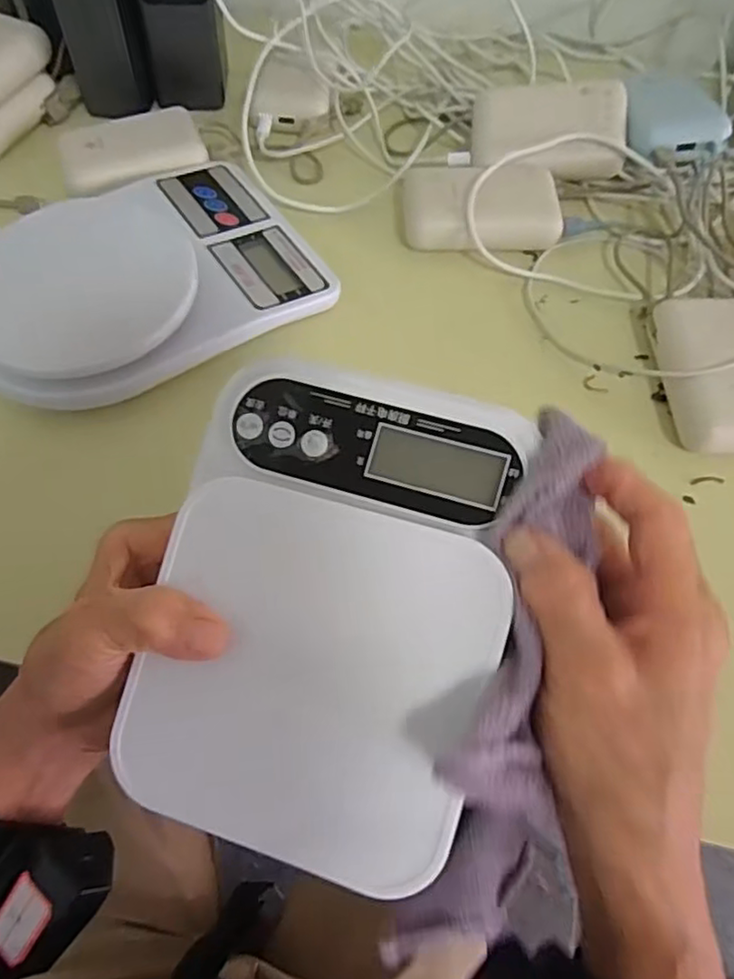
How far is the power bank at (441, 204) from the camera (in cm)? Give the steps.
Opposite edges: (398, 210), (560, 207)
Actual size ≈ 11.1 cm
Size in the image = √((560 - 398)² + (210 - 207)²) = 162 px
Focal length ≈ 620 px
Depth = focal length · actual size / size in the image = 620 · 11.1 / 162 = 42.5 cm
